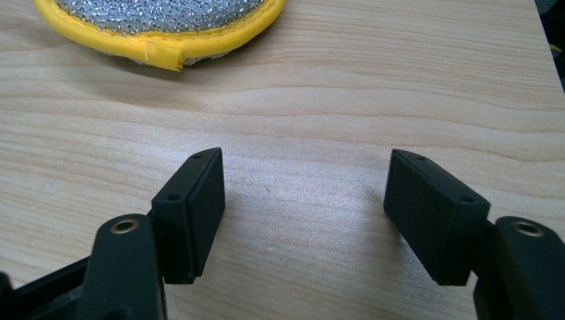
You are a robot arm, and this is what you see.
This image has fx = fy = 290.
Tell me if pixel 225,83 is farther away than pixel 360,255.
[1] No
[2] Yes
[2]
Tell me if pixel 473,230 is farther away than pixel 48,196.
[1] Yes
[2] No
[2]
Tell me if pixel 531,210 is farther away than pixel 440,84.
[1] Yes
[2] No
[2]
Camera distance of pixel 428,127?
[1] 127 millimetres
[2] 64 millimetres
[1]
